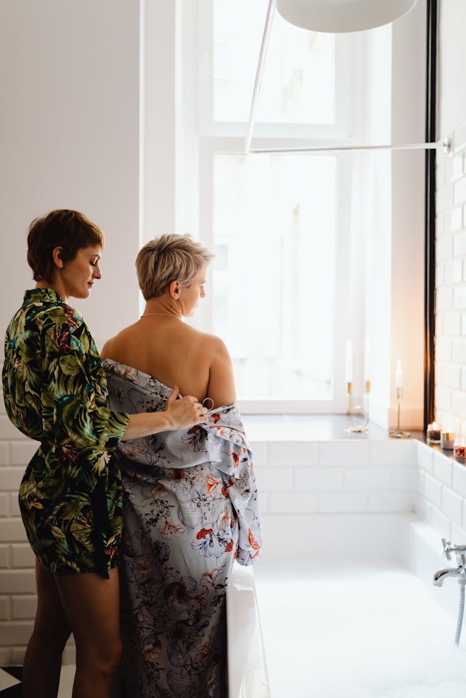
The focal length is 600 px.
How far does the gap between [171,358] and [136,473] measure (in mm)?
334

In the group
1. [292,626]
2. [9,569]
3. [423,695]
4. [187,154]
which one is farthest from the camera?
[187,154]

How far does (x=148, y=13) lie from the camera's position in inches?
105

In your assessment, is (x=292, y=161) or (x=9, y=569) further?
(x=292, y=161)

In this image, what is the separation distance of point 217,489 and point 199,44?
7.90 feet

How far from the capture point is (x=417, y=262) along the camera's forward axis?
9.08 feet

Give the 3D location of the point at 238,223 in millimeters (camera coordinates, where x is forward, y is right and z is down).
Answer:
(3229, 32, -670)

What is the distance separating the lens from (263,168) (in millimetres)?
3250

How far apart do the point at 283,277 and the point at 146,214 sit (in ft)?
2.92

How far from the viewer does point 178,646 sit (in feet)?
5.46

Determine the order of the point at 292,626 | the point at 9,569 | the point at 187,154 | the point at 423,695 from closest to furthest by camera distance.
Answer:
1. the point at 423,695
2. the point at 292,626
3. the point at 9,569
4. the point at 187,154

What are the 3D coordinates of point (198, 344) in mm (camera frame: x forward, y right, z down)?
(1704, -97, -14)

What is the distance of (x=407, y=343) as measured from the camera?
2.79 metres

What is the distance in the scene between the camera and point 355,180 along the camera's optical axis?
3197 millimetres

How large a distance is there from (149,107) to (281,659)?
7.52ft

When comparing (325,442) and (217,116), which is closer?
(325,442)

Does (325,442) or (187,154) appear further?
(187,154)

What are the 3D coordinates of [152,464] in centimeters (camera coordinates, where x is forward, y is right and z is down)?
(166, -22, 32)

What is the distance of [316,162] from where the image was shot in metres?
3.23

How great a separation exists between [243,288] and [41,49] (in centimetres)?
148

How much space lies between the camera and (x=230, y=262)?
3242 millimetres

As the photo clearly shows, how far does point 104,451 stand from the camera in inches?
57.2

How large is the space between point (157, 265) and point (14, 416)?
58 centimetres
